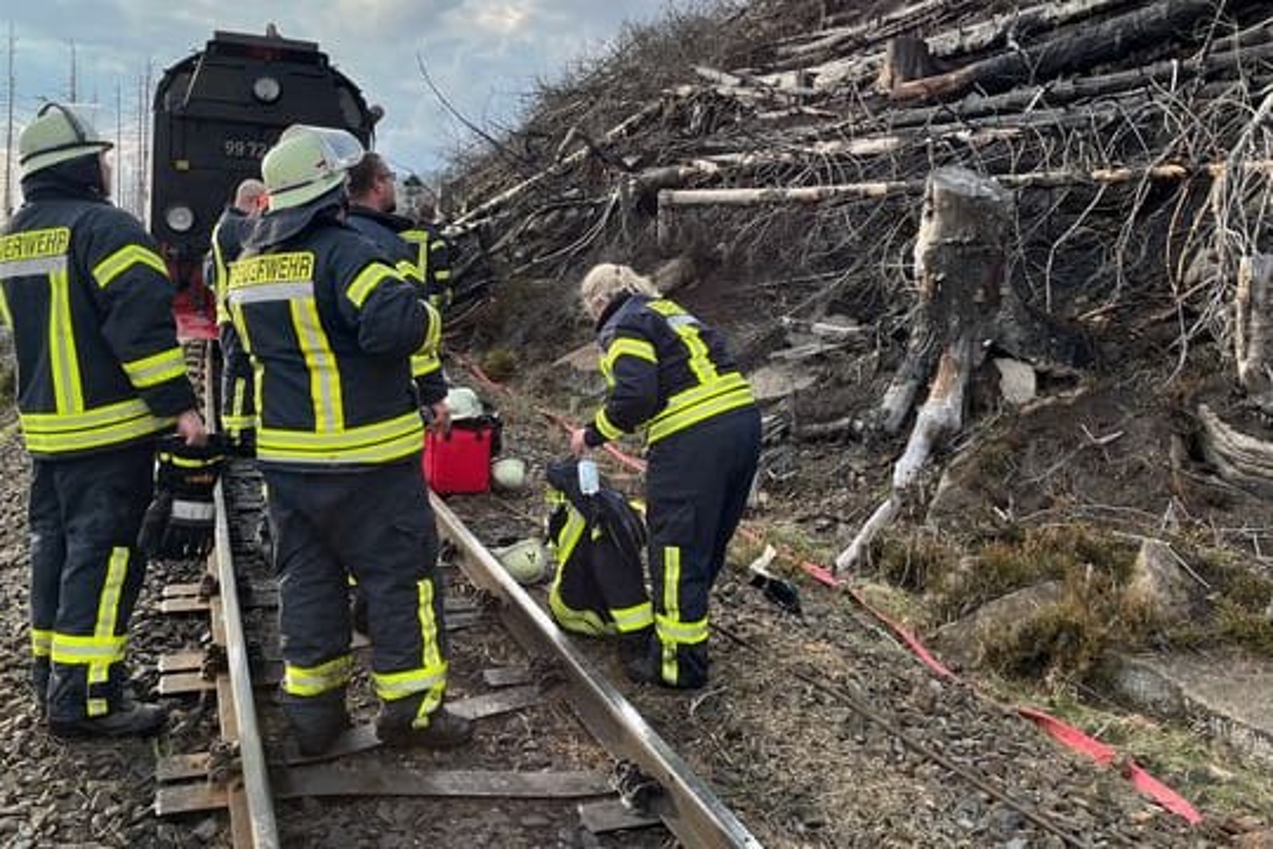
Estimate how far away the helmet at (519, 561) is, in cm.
596.1
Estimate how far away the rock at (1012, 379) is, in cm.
757.0
